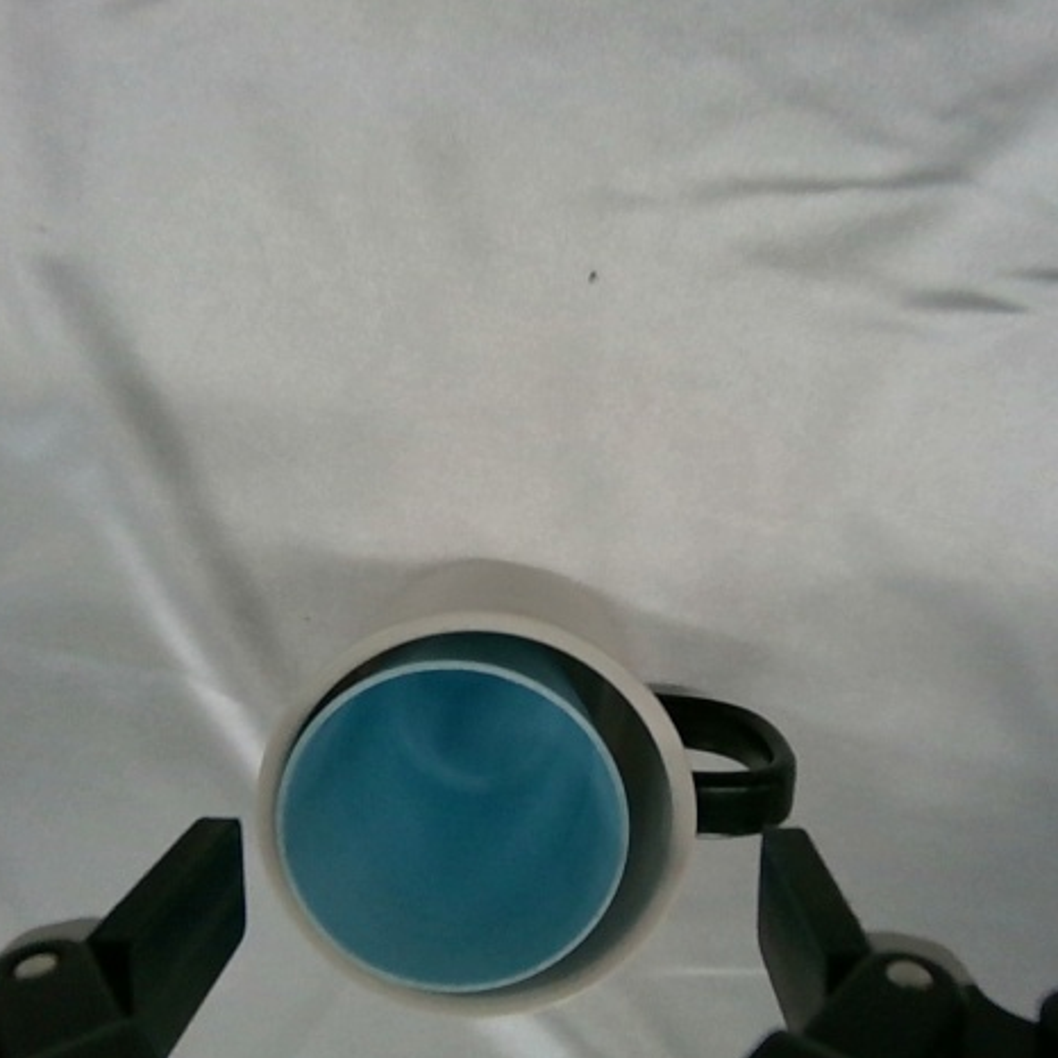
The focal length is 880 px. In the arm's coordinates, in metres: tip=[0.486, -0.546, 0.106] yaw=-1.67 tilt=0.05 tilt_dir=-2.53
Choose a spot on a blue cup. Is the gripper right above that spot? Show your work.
Blue cup: pixel (452, 802)
Spot straight below the gripper: (513, 707)
Error right in the picture: about -0.018 m
Error up in the picture: about -0.023 m
Picture right, in the arm's axes = (cos(yaw), sin(yaw)) = (cos(-1.67), sin(-1.67)) = (-0.099, -0.995)
Picture up, in the arm's axes = (-sin(yaw), cos(yaw)) = (0.995, -0.099)
Move = error right * picture right + error up * picture up = -0.018 * (-0.099, -0.995) + (-0.023) * (0.995, -0.099) = (-0.021, 0.020) m
New position = tip + move = (0.486, -0.546) + (-0.021, 0.020) = (0.465, -0.526) m
Distance to move = sqrt((-0.021)^2 + 0.020^2) = 0.029 m
Lined up (within 0.02 m)? 0.029 >= 0.02, so no
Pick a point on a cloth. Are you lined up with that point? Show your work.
Cloth: pixel (827, 321)
Spot straight below the gripper: (513, 707)
Error right in the picture: about 0.095 m
Error up in the picture: about 0.111 m
Picture right, in the arm's axes = (cos(yaw), sin(yaw)) = (cos(-1.67), sin(-1.67)) = (-0.099, -0.995)
Picture up, in the arm's axes = (-sin(yaw), cos(yaw)) = (0.995, -0.099)
Move = error right * picture right + error up * picture up = 0.095 * (-0.099, -0.995) + 0.111 * (0.995, -0.099) = (0.101, -0.106) m
New position = tip + move = (0.486, -0.546) + (0.101, -0.106) = (0.587, -0.652) m
Distance to move = sqrt(0.101^2 + (-0.106)^2) = 0.146 m
Lined up (within 0.02 m)? 0.146 >= 0.02, so no
